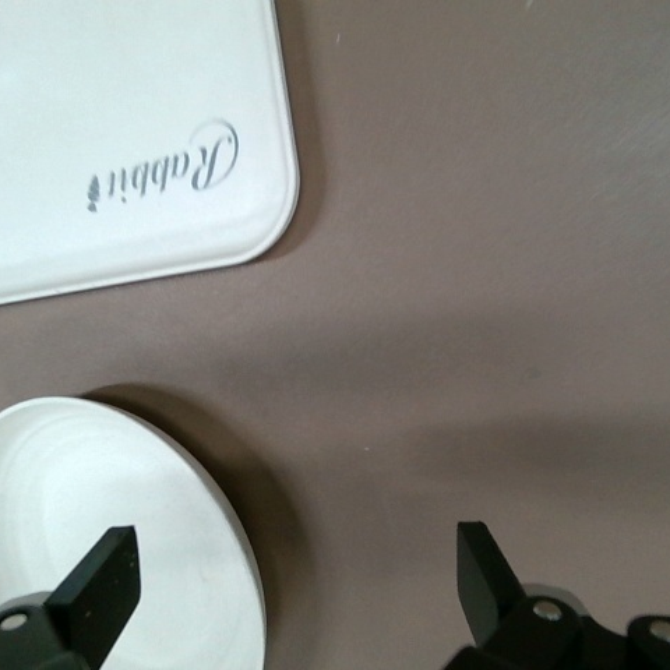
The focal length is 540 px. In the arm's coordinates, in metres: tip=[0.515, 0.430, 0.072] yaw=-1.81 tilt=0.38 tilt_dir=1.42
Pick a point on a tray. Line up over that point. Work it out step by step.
Tray: pixel (67, 140)
Where the gripper would land: (371, 452)
Offset right in the picture ≈ -0.145 m
Offset up in the picture ≈ 0.139 m
Picture right, in the arm's axes = (cos(yaw), sin(yaw)) = (cos(-1.81), sin(-1.81)) = (-0.237, -0.972)
Picture up, in the arm's axes = (-sin(yaw), cos(yaw)) = (0.972, -0.237)
Move = offset right * picture right + offset up * picture up = -0.145 * (-0.237, -0.972) + 0.139 * (0.972, -0.237) = (0.169, 0.108) m
Target = tip + move = (0.515, 0.430) + (0.169, 0.108) = (0.684, 0.538) m
Length of the move = sqrt(0.169^2 + 0.108^2) = 0.201 m
Already lined up (within 0.02 m)? 0.201 >= 0.02, so no
